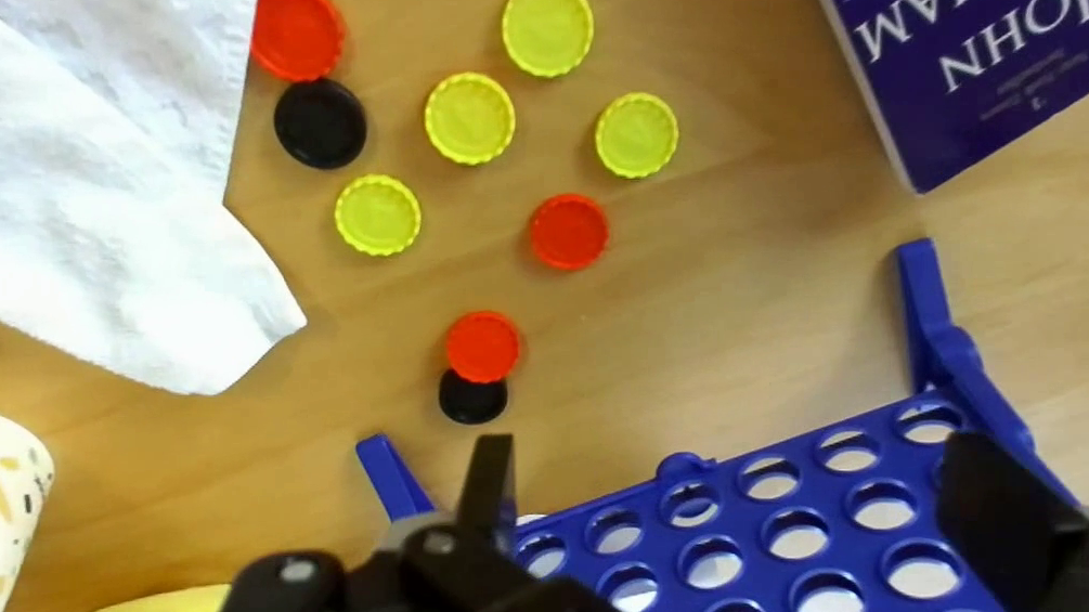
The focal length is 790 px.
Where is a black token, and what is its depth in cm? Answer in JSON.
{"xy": [321, 116], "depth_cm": 28.4}
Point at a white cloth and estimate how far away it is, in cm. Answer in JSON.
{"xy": [65, 92], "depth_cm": 25.9}
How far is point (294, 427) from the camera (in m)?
0.37
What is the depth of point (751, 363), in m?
0.39
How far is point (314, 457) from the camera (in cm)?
38.3
